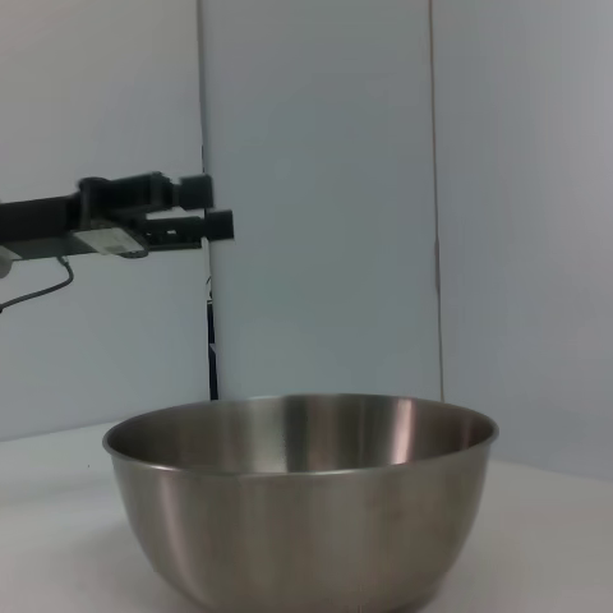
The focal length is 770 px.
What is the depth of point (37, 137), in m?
0.922
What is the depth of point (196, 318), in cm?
106.7
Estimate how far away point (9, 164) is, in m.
0.902
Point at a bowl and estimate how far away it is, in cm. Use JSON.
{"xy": [291, 503], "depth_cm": 35.0}
